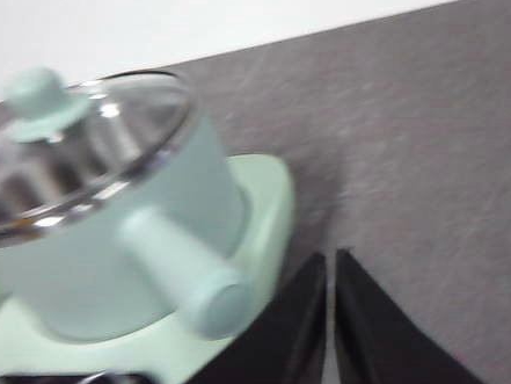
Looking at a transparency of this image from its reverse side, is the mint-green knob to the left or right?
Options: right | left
right
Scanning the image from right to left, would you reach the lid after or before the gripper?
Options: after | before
after
